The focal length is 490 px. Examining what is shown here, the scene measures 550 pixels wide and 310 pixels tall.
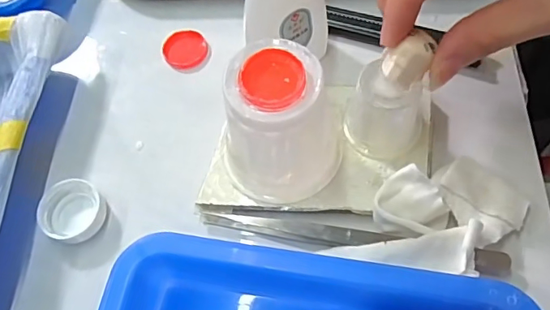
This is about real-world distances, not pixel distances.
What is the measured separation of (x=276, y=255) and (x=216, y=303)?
0.04 meters

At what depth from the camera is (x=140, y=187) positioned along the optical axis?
0.25m

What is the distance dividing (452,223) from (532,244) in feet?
0.12

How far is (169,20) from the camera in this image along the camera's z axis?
300mm

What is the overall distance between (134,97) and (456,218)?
0.18 m

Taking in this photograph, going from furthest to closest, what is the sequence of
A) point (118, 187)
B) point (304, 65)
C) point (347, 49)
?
point (347, 49) → point (118, 187) → point (304, 65)

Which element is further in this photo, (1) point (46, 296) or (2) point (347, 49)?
(2) point (347, 49)

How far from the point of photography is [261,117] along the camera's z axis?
185 millimetres

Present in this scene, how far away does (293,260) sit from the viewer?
0.664 ft

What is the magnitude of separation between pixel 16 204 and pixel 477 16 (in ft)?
0.76

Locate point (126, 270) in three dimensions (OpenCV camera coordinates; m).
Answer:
(-0.063, 0.049, 0.206)

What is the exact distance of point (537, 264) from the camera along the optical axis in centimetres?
21.8

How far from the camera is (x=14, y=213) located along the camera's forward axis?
0.25 m

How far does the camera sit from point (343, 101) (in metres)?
0.25

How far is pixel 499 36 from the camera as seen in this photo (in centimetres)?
19.0

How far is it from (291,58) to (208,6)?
0.426 ft

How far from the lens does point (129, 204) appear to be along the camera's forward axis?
24.7 centimetres

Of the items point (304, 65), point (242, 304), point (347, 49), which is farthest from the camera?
point (347, 49)

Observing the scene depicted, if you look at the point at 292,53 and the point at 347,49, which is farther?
the point at 347,49

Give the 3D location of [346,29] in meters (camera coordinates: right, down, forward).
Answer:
(0.041, -0.072, 0.281)

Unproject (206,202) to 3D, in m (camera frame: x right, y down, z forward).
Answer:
(-0.033, 0.023, 0.235)
